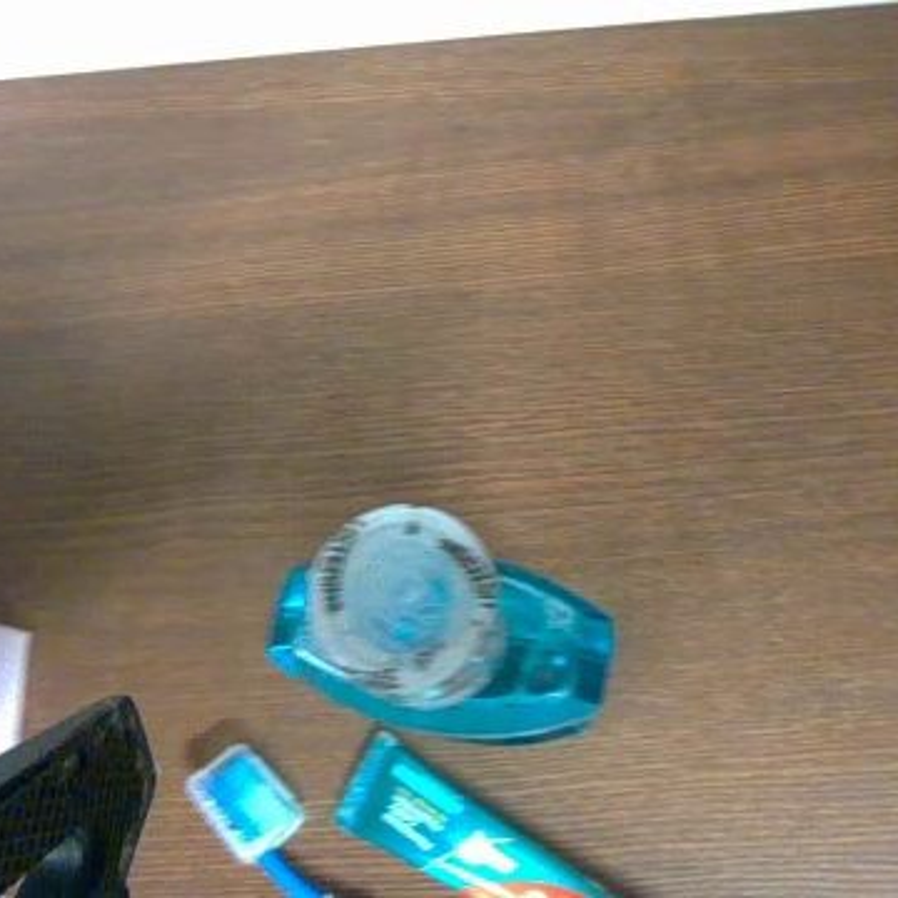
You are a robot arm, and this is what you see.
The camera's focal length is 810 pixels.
Scanning upward from the bottom edge of the image, which of the toothpaste tube or the teal mouthwash bottle near (435, 637) do you hit last? -> the teal mouthwash bottle
If a point cloud filter discards everything beyond a cutoff distance, which of the teal mouthwash bottle near (435, 637) or the toothpaste tube could survive while the other is cut? -> the teal mouthwash bottle
